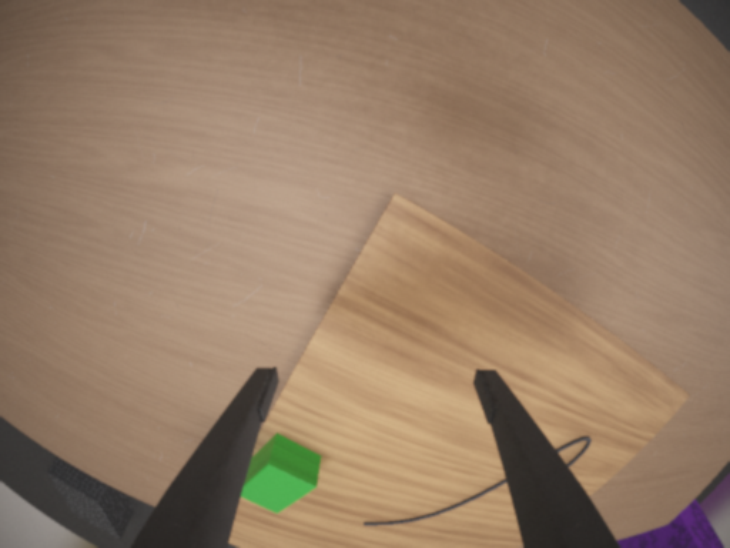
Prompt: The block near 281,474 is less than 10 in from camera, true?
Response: Yep.

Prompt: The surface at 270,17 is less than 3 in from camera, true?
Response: Nope.

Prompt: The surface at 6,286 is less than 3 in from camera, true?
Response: Nope.

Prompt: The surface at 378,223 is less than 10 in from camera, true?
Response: Yep.

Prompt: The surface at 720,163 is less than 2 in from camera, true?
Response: Nope.

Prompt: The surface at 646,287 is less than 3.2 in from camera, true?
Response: Nope.

